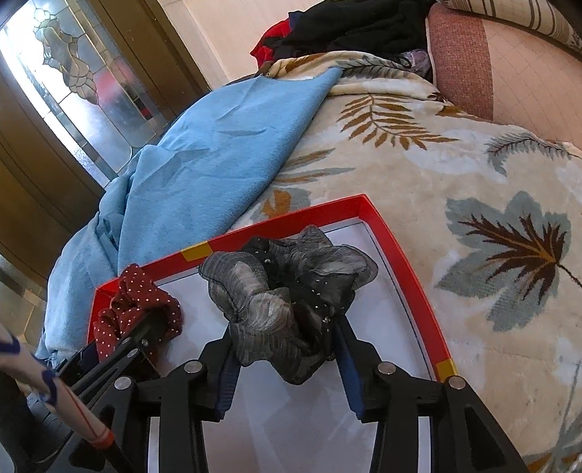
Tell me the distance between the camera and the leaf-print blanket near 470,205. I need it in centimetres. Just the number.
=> 17.0
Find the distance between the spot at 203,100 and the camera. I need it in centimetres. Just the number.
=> 45.3
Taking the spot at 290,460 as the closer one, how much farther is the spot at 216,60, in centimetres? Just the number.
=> 72.1
